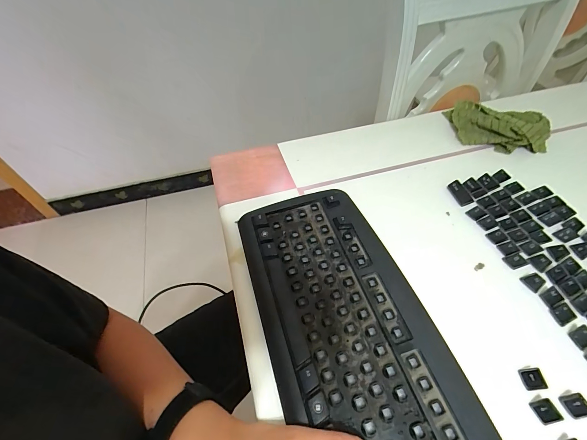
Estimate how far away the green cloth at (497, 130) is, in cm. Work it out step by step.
Opposite edges: (443, 115), (551, 132)
True size ≈ 18.5 cm
Size in pixels = √((551 - 443)² + (132 - 115)²) = 109 px
Focal length ≈ 280 px
Depth = focal length × true size / size in pixels = 280 × 18.5 / 109 = 47.5 cm
